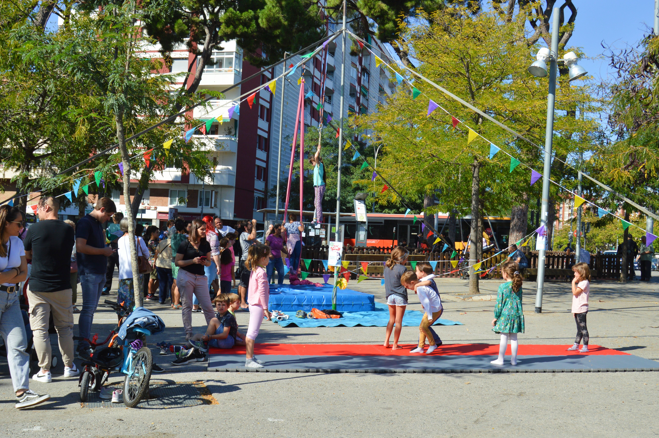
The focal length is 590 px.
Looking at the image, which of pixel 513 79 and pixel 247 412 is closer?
pixel 247 412

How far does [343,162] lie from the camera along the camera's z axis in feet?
143

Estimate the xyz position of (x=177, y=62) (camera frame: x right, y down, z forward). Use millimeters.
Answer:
(-10214, -10537, 39379)

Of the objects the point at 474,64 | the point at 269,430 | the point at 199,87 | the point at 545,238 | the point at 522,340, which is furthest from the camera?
the point at 199,87

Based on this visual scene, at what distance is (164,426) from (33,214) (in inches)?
948

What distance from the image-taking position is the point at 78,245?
257 inches

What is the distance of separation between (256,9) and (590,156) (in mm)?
12809

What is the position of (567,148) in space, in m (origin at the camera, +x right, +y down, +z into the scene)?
(6.57, -1.94, 16.27)

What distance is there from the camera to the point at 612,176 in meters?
14.5

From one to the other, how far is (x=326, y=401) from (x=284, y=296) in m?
6.39

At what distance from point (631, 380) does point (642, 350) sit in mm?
2431

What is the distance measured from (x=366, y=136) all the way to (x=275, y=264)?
8.76m

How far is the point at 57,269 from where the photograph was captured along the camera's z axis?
5662 millimetres

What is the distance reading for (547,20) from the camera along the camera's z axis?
22.0m

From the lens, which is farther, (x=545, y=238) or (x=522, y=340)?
(x=545, y=238)

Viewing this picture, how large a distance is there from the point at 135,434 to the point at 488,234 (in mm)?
29577

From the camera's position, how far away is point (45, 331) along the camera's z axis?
18.5 feet

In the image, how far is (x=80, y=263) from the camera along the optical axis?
6719mm

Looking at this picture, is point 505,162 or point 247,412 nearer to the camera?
point 247,412

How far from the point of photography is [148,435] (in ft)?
15.0

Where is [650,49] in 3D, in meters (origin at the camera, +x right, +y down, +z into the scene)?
(7.79, -4.12, 14.28)

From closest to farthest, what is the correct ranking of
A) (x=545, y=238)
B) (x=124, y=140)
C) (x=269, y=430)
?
(x=269, y=430)
(x=124, y=140)
(x=545, y=238)

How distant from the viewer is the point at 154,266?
13.2 m
